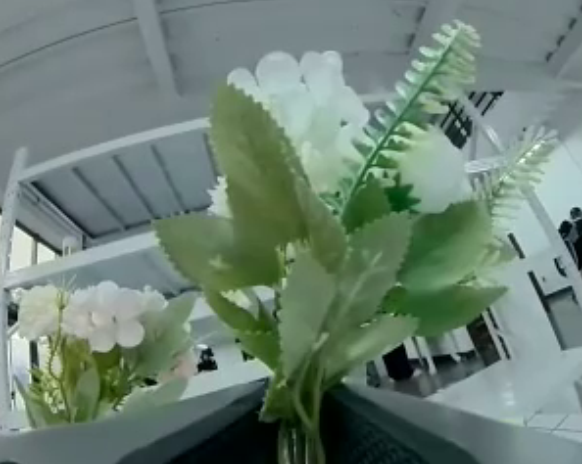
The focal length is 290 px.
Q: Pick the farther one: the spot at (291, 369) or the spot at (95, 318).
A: the spot at (95, 318)
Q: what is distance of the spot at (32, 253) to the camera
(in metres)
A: approximately 4.82 meters
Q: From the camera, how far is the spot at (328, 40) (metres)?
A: approximately 1.94 meters
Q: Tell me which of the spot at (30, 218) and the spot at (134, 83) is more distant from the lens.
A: the spot at (30, 218)
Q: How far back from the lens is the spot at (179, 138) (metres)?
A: approximately 1.08 meters
